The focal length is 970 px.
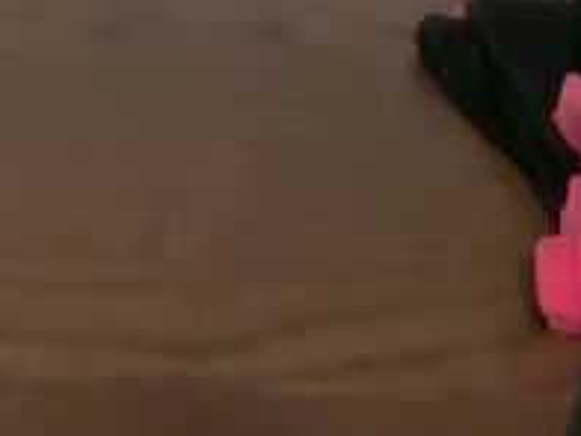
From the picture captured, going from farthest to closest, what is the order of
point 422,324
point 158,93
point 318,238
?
point 158,93, point 318,238, point 422,324

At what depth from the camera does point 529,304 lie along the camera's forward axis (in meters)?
0.39

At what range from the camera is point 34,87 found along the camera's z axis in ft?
1.50

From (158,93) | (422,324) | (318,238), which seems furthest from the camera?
(158,93)

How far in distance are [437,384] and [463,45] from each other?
23.0 cm

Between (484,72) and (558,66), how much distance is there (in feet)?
0.11

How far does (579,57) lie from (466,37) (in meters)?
0.06

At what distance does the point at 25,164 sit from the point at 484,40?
249mm

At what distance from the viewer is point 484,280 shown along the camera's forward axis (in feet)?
1.30

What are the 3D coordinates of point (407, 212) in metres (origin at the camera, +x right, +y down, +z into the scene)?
(0.046, -0.004, 0.424)

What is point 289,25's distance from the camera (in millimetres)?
551

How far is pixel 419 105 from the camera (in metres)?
0.50

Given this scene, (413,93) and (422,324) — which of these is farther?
(413,93)

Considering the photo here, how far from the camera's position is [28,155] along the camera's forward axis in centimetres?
41.2

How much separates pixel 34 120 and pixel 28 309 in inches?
5.04

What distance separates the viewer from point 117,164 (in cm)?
41.9

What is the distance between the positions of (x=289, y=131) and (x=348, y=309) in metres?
0.12

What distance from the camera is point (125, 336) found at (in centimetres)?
33.9

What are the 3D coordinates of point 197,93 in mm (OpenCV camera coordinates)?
(-46, -62, 475)

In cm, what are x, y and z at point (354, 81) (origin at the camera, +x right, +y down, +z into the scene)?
(3.1, -7.1, 50.9)

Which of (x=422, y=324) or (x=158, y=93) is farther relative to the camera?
(x=158, y=93)

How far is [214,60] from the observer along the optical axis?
0.51 m
